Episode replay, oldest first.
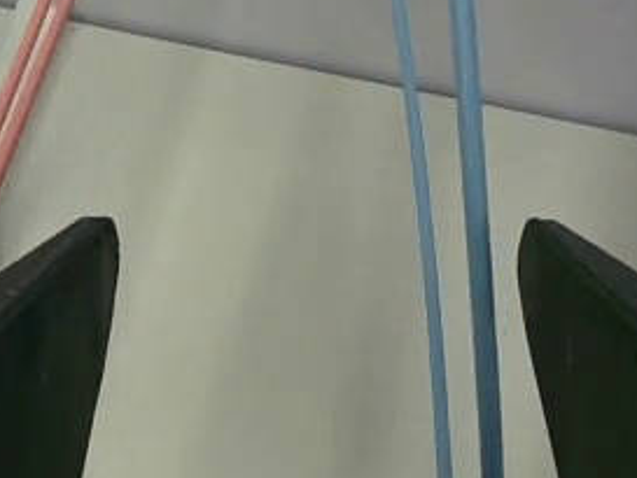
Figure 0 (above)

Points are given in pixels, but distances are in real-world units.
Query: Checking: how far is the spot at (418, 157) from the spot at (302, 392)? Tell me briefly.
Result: Roughly 161 mm.
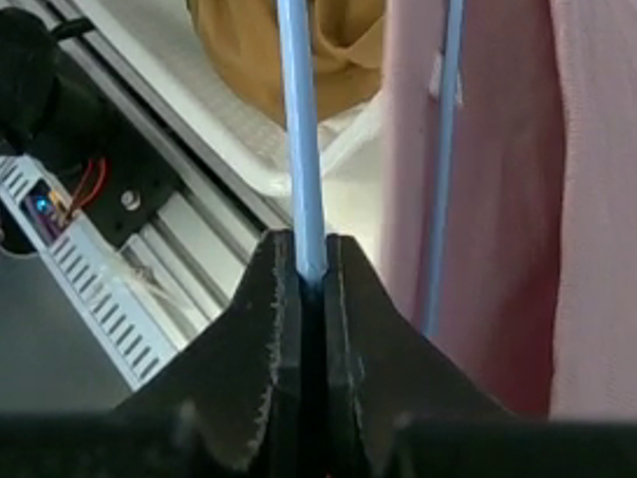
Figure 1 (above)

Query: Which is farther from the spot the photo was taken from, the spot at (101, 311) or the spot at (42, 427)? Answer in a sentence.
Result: That's the spot at (101, 311).
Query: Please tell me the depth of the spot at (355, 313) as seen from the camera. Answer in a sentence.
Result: I'd say 103 mm.
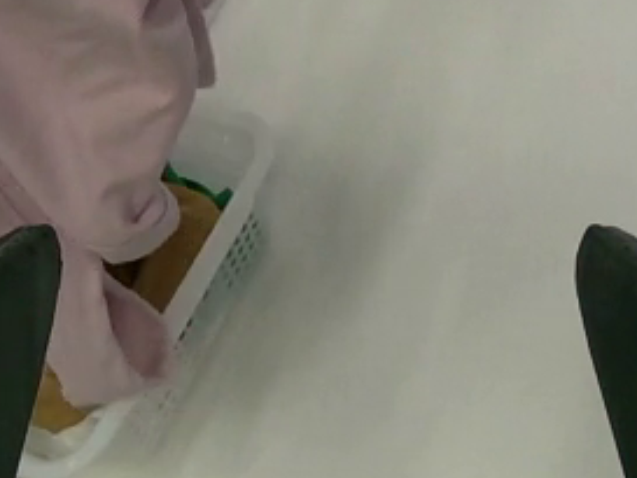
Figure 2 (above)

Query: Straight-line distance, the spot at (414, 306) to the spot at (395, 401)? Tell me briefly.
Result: Somewhere around 66 mm.
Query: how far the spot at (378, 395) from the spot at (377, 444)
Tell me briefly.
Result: ~31 mm
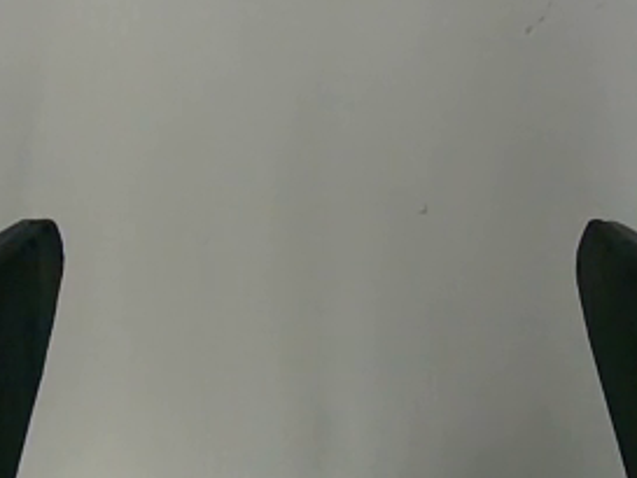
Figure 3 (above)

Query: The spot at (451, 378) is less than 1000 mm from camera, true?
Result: Yep
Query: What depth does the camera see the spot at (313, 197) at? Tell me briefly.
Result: About 500 mm from the camera.
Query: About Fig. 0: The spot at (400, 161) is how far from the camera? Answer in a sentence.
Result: Its depth is about 580 mm.
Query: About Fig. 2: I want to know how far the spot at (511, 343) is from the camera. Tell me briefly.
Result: Around 584 mm.
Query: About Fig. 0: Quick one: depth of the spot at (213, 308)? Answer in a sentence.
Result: It's 542 mm away.
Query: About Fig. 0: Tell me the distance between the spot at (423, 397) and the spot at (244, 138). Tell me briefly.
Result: Looks like 196 mm.
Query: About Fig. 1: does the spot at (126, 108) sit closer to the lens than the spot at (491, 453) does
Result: Nope
